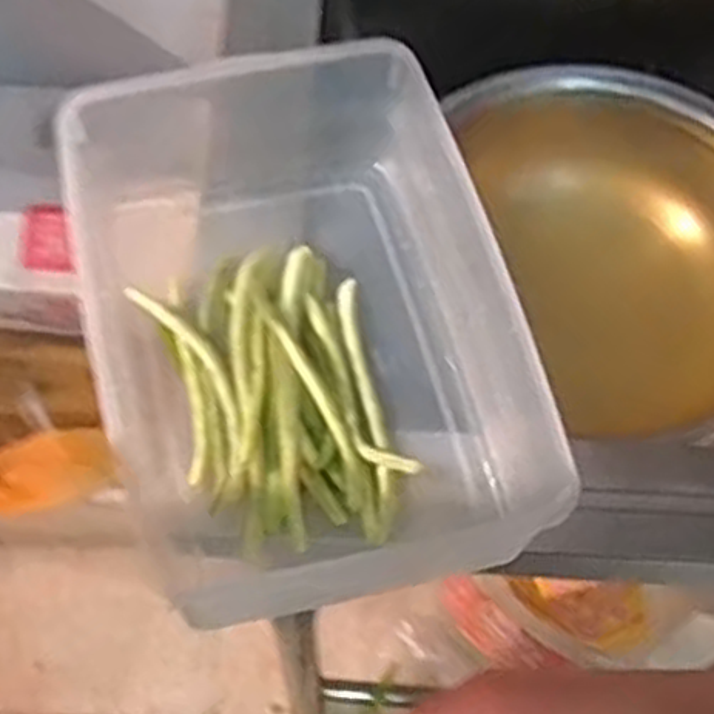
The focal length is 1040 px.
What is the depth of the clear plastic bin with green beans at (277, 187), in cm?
61.3
